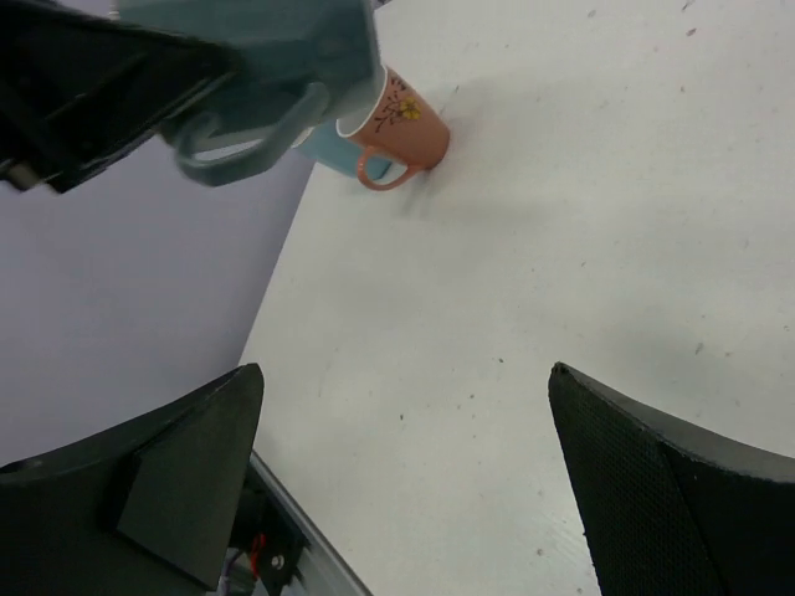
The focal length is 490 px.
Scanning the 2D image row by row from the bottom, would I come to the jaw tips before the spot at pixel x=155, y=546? no
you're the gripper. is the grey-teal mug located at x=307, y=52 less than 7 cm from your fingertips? no
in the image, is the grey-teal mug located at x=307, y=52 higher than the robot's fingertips yes
